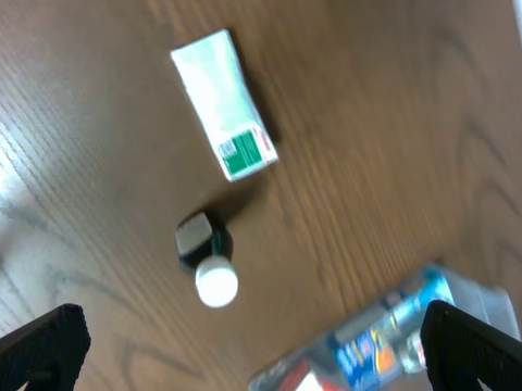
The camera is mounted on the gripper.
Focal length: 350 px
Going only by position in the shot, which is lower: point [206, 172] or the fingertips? the fingertips
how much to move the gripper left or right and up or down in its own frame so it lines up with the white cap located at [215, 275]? 2.2 cm to the left, 9.6 cm down
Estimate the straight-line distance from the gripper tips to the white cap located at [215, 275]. roughly 17.0 cm
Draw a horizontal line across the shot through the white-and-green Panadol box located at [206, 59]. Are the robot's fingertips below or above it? below
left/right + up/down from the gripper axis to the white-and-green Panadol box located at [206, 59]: 3.4 cm to the left, 4.5 cm up
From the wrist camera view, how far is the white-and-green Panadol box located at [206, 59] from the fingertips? roughly 25.1 cm
